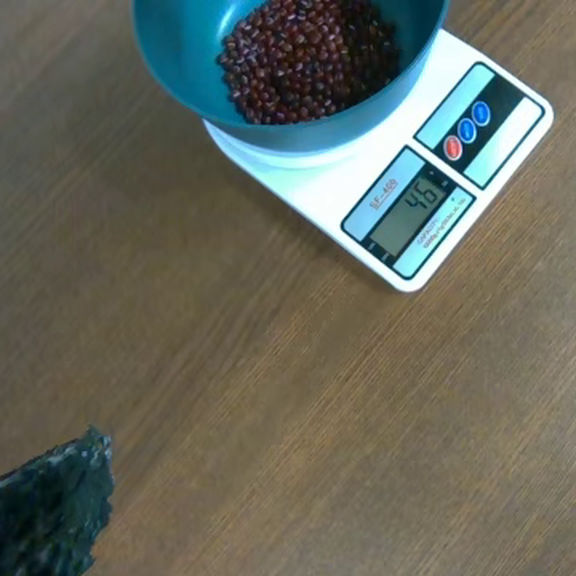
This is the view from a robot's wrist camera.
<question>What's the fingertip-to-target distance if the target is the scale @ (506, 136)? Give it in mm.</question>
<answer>roughly 279 millimeters</answer>
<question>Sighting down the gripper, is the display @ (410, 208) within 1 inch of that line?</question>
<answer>no</answer>
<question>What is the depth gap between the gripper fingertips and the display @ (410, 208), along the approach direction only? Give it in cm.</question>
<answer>roughly 23.9 centimeters</answer>
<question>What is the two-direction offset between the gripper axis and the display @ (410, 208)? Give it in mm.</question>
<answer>right: 31 millimeters, down: 24 millimeters</answer>
